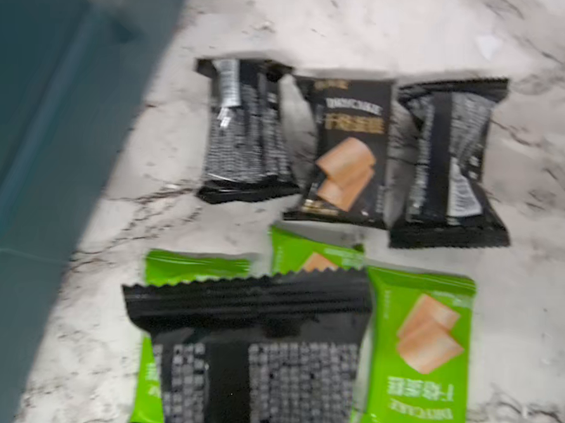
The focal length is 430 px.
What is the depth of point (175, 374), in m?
0.089
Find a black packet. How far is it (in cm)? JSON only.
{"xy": [255, 367], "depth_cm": 8.7}
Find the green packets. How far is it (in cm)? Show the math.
Position in the image: (420, 360)
Opposite edges: (371, 362), (467, 367)
Span in the image = sqrt((467 - 371)^2 + (367 - 362)^2) = 96 px
Physical span ≈ 4.3 cm
Depth = focal length * physical span / span in the image = 430 * 4.3 / 96 = 19.3 cm
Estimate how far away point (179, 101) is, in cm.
24.0
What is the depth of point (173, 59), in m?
0.244
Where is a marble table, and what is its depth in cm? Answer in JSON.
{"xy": [555, 4], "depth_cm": 24.3}
